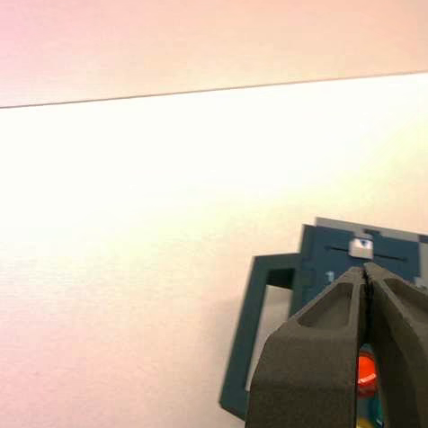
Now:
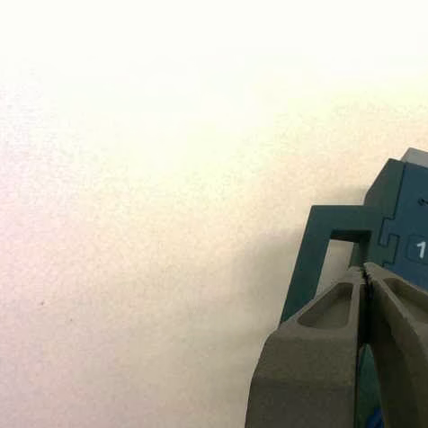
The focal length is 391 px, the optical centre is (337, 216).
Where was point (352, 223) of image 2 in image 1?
[282, 264]
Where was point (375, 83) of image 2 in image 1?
[297, 191]
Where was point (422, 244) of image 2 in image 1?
[330, 273]
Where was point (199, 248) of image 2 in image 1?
[171, 316]
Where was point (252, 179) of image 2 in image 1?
[211, 262]
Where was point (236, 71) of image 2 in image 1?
[196, 192]
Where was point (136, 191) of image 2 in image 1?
[120, 279]
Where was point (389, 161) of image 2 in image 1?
[303, 225]
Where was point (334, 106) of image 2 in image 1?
[270, 209]
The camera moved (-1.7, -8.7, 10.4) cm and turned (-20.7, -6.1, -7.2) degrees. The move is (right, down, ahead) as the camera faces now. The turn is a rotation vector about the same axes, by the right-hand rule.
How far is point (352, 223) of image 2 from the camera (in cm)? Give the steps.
Same point in image 1: (282, 264)
Lens distortion: small
Corrected for the turn = (282, 264) rotated by (20.7, 6.1, 7.2) degrees = (327, 116)
Shift in y = 116 - 223 = -107 px
Pixels from centre = 116 - 216 = -100 px
Depth = (focal length · move down - pixels from centre · move ahead) / shift = (391 · (-8.7) - (-100) · 10.4) / (-107) = (-3401.7 - (-1040)) / (-107) = -2361.7 / (-107) = 22.1 cm
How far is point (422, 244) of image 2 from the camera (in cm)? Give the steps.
Same point in image 1: (330, 273)
Lens distortion: small
Corrected for the turn = (330, 273) rotated by (20.7, 6.1, 7.2) degrees = (374, 132)
Shift in y = 132 - 244 = -112 px
Pixels from centre = 132 - 216 = -84 px
Depth = (focal length · move down - pixels from centre · move ahead) / shift = (391 · (-8.7) - (-84) · 10.4) / (-112) = (-3401.7 - (-873.6)) / (-112) = -2528.1 / (-112) = 22.6 cm
